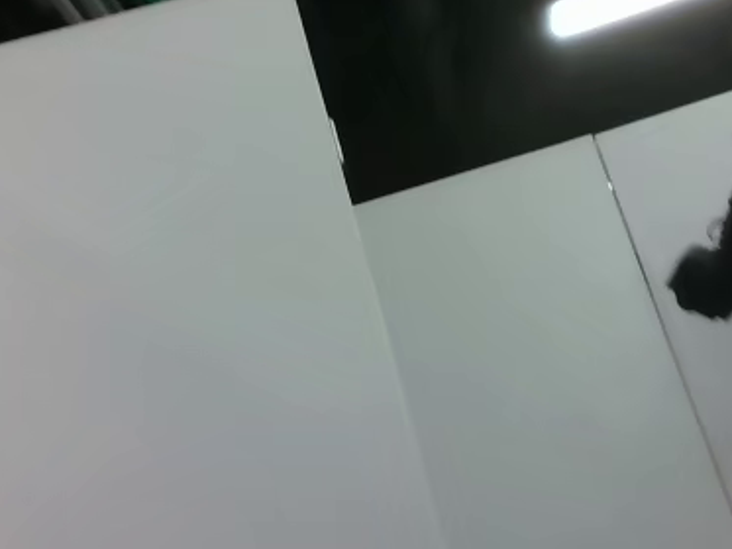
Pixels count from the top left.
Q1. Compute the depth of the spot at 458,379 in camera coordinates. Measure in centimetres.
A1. Depth: 149.4 centimetres.

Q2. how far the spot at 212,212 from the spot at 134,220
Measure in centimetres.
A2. Looks like 6.5 centimetres.

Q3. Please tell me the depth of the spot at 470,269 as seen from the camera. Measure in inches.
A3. Roughly 61.4 inches from the viewpoint.

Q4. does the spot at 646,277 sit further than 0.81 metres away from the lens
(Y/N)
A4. Y

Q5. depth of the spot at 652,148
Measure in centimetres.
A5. Roughly 158.0 centimetres from the viewpoint.

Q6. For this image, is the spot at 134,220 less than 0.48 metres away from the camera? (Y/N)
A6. N

